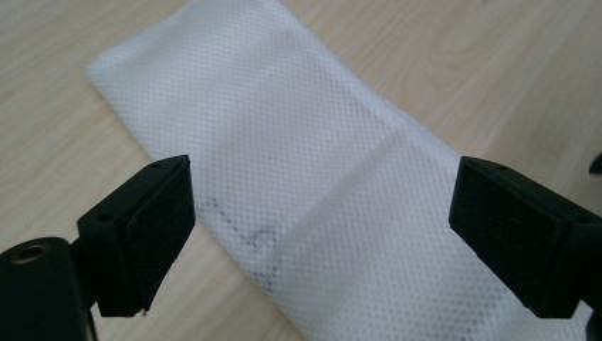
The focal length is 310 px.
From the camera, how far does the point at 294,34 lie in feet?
0.812

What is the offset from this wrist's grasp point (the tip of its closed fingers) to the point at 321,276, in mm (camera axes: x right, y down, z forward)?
(2, 61, 73)

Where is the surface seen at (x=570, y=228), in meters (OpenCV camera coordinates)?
(0.054, 0.012, 0.062)

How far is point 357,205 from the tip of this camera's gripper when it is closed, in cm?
9.4

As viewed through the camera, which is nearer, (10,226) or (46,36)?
(10,226)

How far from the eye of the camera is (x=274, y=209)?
19.9 centimetres

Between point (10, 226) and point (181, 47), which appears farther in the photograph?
point (181, 47)

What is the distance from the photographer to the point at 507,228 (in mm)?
76

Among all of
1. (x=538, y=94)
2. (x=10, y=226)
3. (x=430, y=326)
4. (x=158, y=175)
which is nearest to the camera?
(x=158, y=175)

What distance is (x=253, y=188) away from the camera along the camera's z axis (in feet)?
0.672

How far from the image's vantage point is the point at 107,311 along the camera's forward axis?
0.222 feet

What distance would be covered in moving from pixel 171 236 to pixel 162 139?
0.505 feet

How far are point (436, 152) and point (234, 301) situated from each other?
0.162 m

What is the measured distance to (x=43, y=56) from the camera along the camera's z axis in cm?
24.3

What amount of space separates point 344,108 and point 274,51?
74mm

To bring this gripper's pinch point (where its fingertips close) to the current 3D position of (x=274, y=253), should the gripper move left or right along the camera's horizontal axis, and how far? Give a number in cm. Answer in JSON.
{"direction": "left", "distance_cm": 2.6}

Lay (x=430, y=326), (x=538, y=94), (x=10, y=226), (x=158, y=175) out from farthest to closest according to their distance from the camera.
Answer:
(x=538, y=94) → (x=10, y=226) → (x=430, y=326) → (x=158, y=175)

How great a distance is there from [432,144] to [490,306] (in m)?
0.105

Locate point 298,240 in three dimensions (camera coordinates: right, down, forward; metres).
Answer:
(-0.001, 0.043, 0.191)

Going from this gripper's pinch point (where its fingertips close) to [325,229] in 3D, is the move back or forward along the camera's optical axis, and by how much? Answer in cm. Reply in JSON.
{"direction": "forward", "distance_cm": 8.2}

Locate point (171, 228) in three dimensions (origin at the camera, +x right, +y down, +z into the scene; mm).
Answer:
(-35, 15, 83)

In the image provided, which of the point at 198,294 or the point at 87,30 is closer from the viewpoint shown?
the point at 198,294

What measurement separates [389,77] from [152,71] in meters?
0.183

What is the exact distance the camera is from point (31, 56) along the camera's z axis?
24.3 centimetres

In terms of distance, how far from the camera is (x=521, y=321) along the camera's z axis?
0.176 meters

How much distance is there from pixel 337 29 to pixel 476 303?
0.219 meters

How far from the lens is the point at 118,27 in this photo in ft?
0.829
